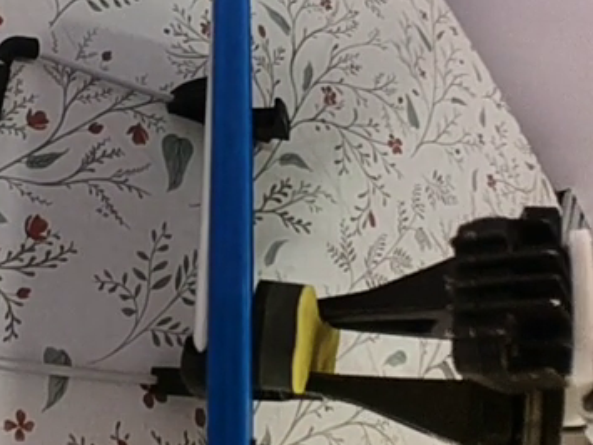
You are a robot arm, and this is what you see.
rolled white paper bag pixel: not visible
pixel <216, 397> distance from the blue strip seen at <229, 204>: 2.6 cm
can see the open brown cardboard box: N
